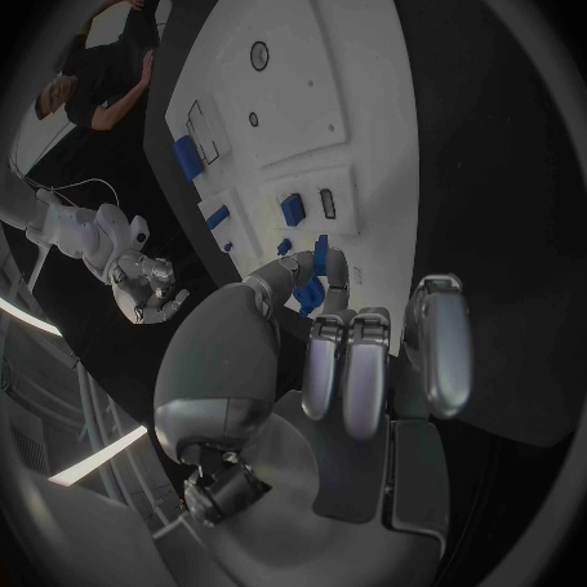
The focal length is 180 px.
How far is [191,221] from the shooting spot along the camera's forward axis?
18.18 inches

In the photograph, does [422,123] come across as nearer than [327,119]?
Yes

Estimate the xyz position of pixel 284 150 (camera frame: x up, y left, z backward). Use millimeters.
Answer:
(100, 8, -132)

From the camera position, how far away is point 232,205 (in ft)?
0.76

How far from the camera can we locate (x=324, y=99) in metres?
0.09

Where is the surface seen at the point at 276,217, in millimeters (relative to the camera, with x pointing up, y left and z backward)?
(72, 20, -195)

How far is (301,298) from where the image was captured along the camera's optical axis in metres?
0.25

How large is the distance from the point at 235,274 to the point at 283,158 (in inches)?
14.18

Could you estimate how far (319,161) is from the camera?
0.419 ft

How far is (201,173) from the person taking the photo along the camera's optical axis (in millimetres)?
253

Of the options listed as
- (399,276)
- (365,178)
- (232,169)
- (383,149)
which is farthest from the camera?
(232,169)

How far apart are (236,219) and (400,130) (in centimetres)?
22.9

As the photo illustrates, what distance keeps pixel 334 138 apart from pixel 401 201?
6.0 cm

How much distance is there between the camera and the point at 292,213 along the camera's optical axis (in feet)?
0.51

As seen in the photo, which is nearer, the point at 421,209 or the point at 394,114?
the point at 394,114

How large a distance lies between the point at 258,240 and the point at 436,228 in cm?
23.4

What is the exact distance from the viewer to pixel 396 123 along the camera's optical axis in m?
0.08
